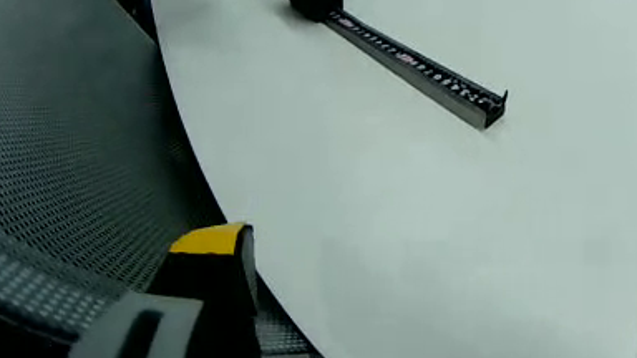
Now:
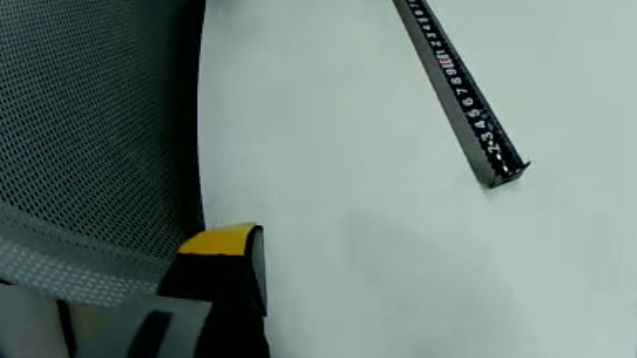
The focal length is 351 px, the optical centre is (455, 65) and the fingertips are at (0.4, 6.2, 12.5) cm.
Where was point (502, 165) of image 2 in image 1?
[488, 105]
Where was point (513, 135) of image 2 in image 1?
[482, 90]
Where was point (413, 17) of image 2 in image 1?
[363, 40]
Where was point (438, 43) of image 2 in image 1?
[393, 49]
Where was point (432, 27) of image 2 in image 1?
[382, 41]
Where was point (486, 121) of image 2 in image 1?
[459, 84]
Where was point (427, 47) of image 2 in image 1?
[385, 55]
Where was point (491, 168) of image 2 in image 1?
[482, 111]
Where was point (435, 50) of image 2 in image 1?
[394, 54]
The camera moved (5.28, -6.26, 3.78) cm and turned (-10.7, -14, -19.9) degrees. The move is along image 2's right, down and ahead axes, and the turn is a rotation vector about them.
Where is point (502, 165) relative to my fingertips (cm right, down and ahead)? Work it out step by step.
Match in image 1: (488, 105)
Lens distortion: small
With the camera's turn undone = (488, 105) rotated by (10.7, 14, 19.9) degrees = (571, 65)
Disparity in y = 65 - 165 = -100 px
Pixels from centre = 65 - 65 = 0 px
Depth = (focal length * move down - pixels from centre * move ahead) / disparity = (351 * (-6.26) - 0 * 3.78) / (-100) = (-2197.26 - 0) / (-100) = -2197.26 / (-100) = 22.0 cm
Right of the camera ≈ 3.0 cm
Down from the camera ≈ 6.5 cm
From the fingertips = (right, down, depth) - fingertips = (3.0, 6.5, 22.0) - (0.4, 6.2, 12.5) = (2.6, 0.3, 9.5) cm
If I closed now, would that point be between the fingertips? no
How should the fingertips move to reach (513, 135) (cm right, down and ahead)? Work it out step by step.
Match in image 1: (482, 90)
Lens distortion: small
With the camera's turn undone = (482, 90) rotated by (10.7, 14, 19.9) degrees = (571, 48)
Disparity in y = 48 - 135 = -87 px
Pixels from centre = 48 - 65 = -17 px
Depth = (focal length * move down - pixels from centre * move ahead) / disparity = (351 * (-6.26) - (-17) * 3.78) / (-87) = (-2197.26 - (-64.26)) / (-87) = -2133 / (-87) = 24.5 cm
Right of the camera ≈ 4.2 cm
Down from the camera ≈ 5.0 cm
From the fingertips = (right, down, depth) - fingertips = (4.2, 5.0, 24.5) - (0.4, 6.2, 12.5) = (3.8, -1.2, 12.0) cm
If I closed now, would that point be between the fingertips? no
